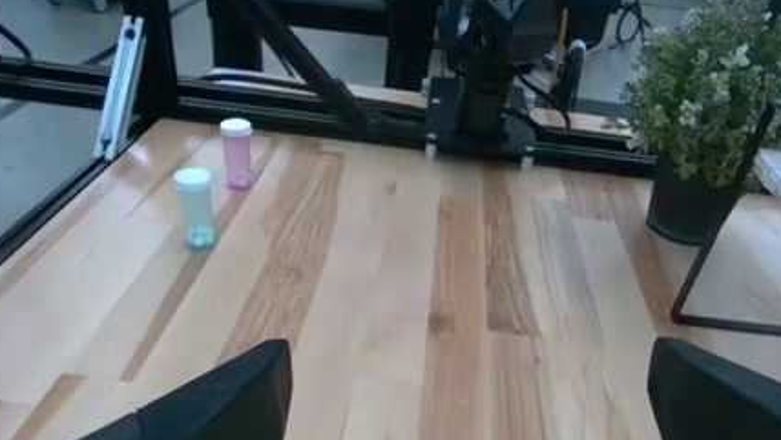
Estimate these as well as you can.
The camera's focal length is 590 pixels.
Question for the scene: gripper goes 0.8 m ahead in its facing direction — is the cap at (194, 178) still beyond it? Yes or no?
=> No
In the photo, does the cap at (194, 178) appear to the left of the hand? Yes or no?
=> Yes
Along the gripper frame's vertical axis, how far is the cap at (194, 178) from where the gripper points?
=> 0.040 m down
